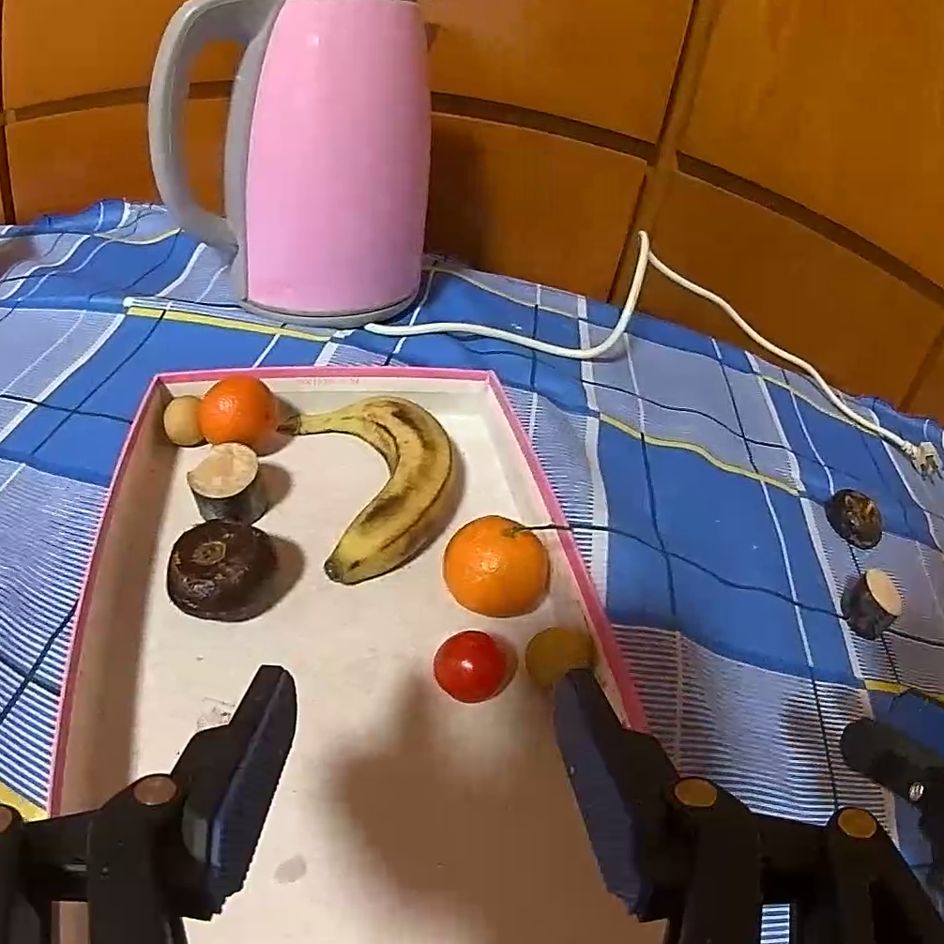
Could you figure out which of the tomato and the pink-rimmed tray is farther away? -> The tomato.
Does the tomato surpass 50 millimetres in width? -> No.
Could you work out the distance between the banana near (408,512) and the pink-rimmed tray near (424,906)? No need to be exact. -> 148 millimetres.
the depth at the pink kettle? No need to be exact. -> 272 millimetres.
Distance of the tomato near (471,669) relative to the pink kettle near (330,111)? No need to be exact. -> 311 millimetres.
